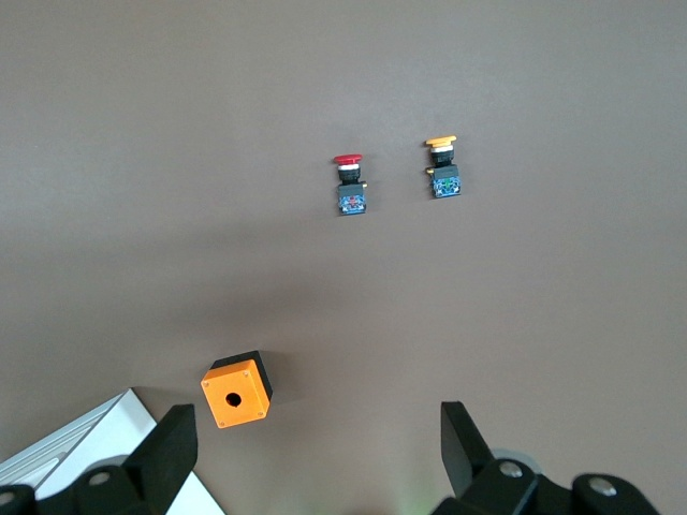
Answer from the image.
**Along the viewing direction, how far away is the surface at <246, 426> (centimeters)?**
Roughly 65.5 centimeters.

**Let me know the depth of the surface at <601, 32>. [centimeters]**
Approximately 52.3 centimeters.

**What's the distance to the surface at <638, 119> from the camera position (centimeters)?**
I'd say 54.6 centimeters.

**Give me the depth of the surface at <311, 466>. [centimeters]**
The camera is 67.2 centimeters from the surface at <311, 466>.

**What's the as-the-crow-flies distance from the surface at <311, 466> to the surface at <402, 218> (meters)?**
Somewhere around 0.426 meters.

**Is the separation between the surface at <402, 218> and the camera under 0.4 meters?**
no

